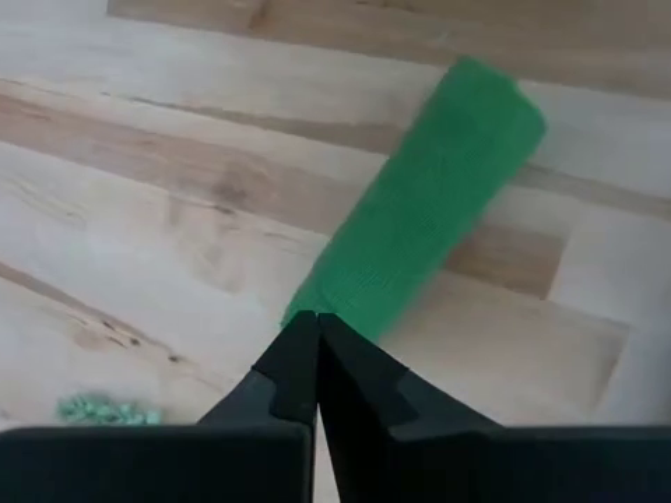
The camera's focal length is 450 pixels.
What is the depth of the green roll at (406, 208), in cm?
19.4
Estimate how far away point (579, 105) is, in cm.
18.1
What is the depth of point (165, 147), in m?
0.249
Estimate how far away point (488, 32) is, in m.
0.192
